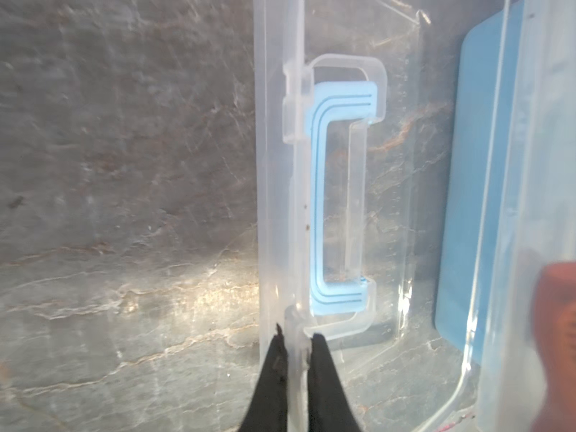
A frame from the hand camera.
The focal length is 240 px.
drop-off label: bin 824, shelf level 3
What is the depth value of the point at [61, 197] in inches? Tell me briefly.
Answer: Estimated at 4.7 inches.
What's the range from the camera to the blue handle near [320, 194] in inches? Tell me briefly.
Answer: Roughly 6.5 inches from the viewpoint.
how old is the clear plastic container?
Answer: I can't tell its age from the photo.
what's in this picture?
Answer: A wrist camera view of a translucent plastic container with a light blue handle-like piece, a flat blue area and a reddish-orange object at the right, all over a dark grey veined surface.
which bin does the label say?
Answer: The label says bin 824.
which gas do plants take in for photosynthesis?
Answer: Carbon dioxide
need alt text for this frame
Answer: A clear plastic container with a light blue handle or latch on a dark, veined surface, with dark gripper tips at the bottom edge.
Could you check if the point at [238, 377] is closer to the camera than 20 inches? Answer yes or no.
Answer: yes
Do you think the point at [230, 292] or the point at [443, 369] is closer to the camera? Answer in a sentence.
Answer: I'd say the point at [230, 292].
